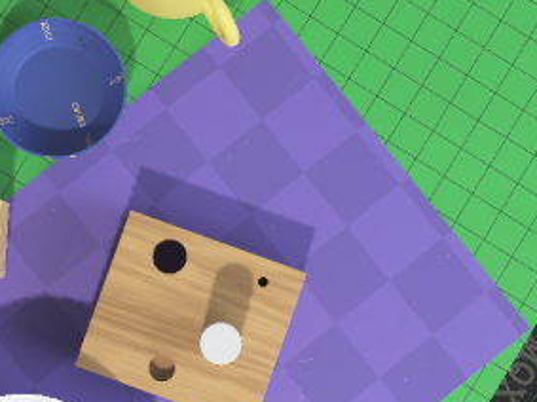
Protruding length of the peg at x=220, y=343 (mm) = 45
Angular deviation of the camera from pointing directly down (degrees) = 4
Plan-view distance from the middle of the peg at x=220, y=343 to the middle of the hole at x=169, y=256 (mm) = 64
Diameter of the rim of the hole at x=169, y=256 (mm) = 23
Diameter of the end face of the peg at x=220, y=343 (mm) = 26
